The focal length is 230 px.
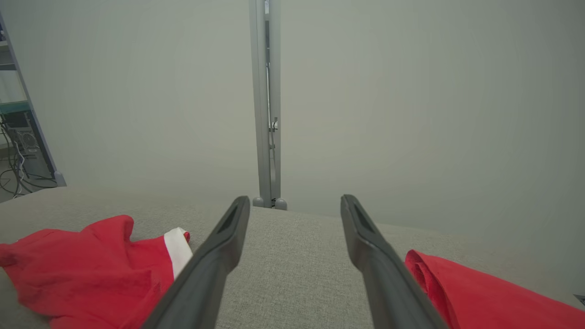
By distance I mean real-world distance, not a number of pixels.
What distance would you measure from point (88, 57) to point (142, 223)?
715 millimetres

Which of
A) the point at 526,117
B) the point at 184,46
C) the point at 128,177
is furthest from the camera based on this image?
the point at 128,177

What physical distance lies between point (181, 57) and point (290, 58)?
1.040 feet

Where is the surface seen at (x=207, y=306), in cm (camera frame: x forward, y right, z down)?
(6.3, -2.4, 3.5)

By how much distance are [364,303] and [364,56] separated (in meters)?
0.534

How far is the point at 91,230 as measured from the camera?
0.258 metres

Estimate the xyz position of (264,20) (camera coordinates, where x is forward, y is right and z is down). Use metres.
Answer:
(0.563, -0.071, -0.408)

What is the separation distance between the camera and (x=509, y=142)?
52.4 cm

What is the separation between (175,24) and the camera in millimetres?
603

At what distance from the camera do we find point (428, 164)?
0.590m

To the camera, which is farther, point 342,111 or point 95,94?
point 95,94

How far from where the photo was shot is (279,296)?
0.240 meters

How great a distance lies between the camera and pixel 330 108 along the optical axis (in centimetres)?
60.0

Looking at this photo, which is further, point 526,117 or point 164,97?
point 164,97

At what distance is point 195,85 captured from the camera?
65.4cm

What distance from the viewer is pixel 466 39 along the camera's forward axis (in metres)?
0.475

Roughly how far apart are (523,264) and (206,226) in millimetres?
474

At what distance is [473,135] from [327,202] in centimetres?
41.3

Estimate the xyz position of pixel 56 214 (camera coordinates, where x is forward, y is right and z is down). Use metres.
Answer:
(0.391, -0.426, 0.058)

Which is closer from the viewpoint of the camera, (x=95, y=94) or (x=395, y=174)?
(x=395, y=174)

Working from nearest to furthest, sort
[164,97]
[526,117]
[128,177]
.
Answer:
[526,117]
[164,97]
[128,177]

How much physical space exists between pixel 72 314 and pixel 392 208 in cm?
67.8

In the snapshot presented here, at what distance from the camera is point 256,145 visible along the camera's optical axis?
0.681 m
